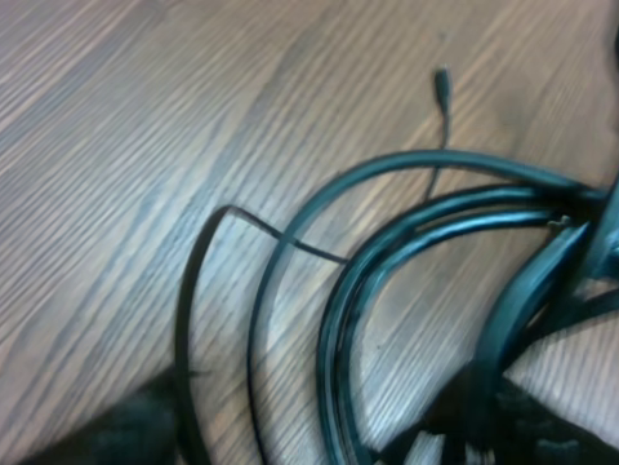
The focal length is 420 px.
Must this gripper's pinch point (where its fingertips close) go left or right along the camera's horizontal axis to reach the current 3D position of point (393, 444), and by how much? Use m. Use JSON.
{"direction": "right", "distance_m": 0.051}

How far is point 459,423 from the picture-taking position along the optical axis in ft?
0.938

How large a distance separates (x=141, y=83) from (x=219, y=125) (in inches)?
2.38

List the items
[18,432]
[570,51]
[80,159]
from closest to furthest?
[18,432] < [80,159] < [570,51]

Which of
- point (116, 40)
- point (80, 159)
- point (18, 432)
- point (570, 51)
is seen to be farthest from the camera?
point (570, 51)

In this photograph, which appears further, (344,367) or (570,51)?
(570,51)

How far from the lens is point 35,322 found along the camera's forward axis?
0.848 feet

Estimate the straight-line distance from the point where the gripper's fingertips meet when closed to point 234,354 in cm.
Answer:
19.2

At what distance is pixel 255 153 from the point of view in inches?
11.99

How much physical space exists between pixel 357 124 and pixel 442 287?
140mm

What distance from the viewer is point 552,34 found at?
38.2 cm

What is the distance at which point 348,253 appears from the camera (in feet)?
0.987

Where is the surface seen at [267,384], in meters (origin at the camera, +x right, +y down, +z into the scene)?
(-0.027, 0.098, 0.273)

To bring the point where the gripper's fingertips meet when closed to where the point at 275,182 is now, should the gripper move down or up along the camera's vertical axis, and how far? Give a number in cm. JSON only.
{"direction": "up", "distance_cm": 6.9}

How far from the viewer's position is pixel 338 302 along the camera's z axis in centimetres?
29.0

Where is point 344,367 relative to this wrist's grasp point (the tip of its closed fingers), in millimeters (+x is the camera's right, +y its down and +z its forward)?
(18, 56, 184)

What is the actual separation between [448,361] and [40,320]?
266 mm

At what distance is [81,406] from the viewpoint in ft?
0.831

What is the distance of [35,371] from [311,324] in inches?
6.47

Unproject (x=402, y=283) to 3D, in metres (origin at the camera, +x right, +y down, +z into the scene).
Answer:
(0.069, 0.037, 0.303)

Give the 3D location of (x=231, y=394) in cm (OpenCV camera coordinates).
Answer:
(-4.9, 10.2, 26.8)

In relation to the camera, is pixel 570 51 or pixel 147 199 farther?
pixel 570 51

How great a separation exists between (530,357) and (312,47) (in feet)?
0.967

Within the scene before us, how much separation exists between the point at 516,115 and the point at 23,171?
1.229 feet

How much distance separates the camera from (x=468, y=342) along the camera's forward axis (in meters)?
0.303

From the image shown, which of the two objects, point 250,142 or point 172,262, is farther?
point 250,142

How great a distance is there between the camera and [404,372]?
29.0 centimetres
